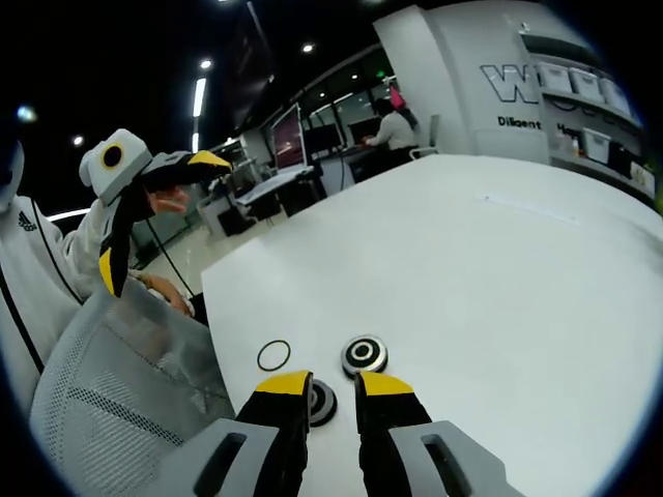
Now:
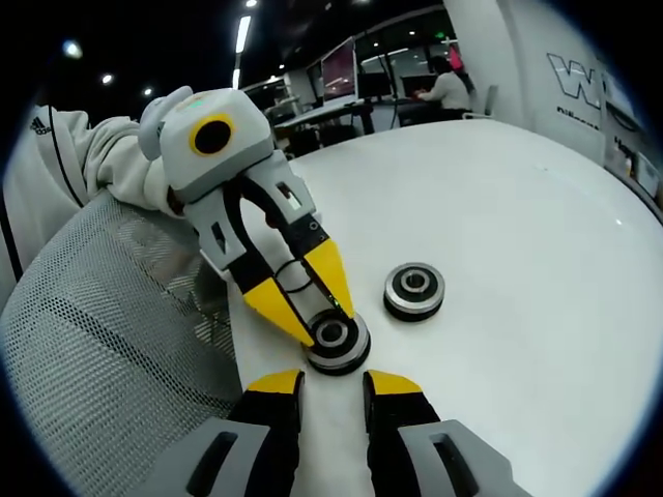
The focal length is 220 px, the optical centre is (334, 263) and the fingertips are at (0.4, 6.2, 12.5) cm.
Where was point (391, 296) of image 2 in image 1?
[346, 365]
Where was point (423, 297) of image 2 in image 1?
[370, 362]
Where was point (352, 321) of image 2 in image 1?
[319, 388]
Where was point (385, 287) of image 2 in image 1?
[342, 358]
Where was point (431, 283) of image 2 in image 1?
[375, 350]
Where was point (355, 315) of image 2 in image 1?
[321, 383]
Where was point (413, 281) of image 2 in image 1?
[361, 351]
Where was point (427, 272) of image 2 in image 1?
[371, 342]
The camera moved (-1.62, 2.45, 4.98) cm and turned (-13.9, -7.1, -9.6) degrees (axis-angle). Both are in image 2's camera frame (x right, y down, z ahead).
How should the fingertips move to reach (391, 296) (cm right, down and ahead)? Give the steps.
In image 1: (346, 365)
Lens distortion: too large to triangulate
Estimated depth ≈ 13.9 cm
Right of the camera ≈ 3.7 cm
Down from the camera ≈ 2.2 cm
Offset = (right, down, depth) − fingertips = (3.7, 2.2, 13.9) − (0.4, 6.2, 12.5) = (3.3, -4.0, 1.4) cm
Is that point where the fingertips would close? no
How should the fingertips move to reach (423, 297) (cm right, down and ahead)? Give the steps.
In image 1: (370, 362)
Lens distortion: too large to triangulate
Estimated depth ≈ 13.1 cm
Right of the camera ≈ 5.7 cm
Down from the camera ≈ 2.2 cm
Offset = (right, down, depth) − fingertips = (5.7, 2.2, 13.1) − (0.4, 6.2, 12.5) = (5.3, -4.0, 0.6) cm
Is that point where the fingertips would close? no
